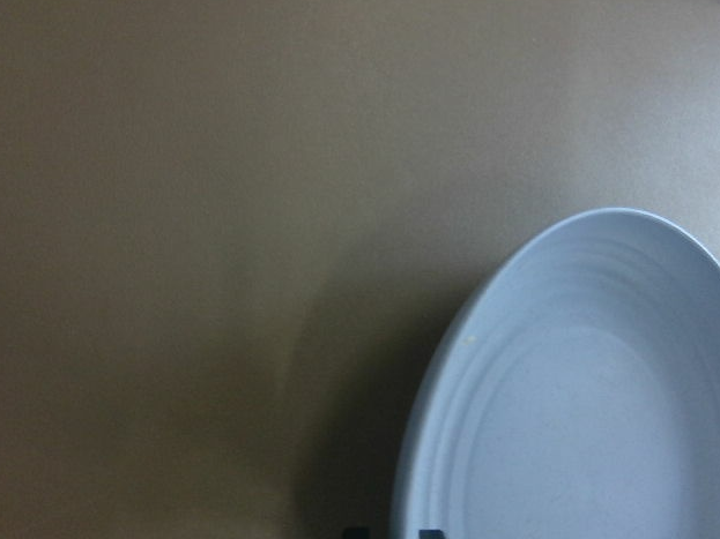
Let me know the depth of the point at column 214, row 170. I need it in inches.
roughly 6.8 inches

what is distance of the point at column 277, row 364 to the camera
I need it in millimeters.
roughly 176 millimeters

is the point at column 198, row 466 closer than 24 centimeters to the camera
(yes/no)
yes

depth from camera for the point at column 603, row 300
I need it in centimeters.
roughly 21.8 centimeters

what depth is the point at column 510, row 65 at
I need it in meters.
roughly 0.235 meters

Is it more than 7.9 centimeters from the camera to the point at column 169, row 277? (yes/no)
yes

